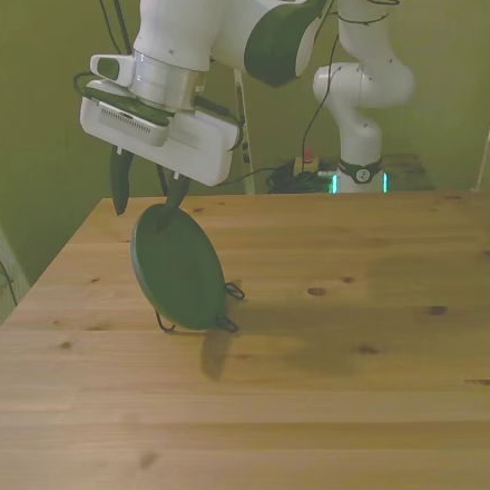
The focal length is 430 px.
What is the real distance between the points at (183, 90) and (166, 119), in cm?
4.8
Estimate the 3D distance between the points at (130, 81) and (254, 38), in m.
0.150
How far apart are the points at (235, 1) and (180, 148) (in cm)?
18.4
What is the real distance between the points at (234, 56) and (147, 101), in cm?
12.0
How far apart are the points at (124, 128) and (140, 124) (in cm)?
2.5
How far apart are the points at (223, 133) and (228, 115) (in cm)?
2.2
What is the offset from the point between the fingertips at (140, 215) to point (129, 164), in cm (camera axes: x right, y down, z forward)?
-0.9, -6.8, -1.8
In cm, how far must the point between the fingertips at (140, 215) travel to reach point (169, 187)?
7.5
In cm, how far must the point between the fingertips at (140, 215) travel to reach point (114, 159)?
8.2
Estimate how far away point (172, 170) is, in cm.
54.5
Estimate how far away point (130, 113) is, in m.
0.528
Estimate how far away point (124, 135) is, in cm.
53.9
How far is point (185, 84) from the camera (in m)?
0.486
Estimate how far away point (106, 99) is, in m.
0.532
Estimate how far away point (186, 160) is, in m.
0.527
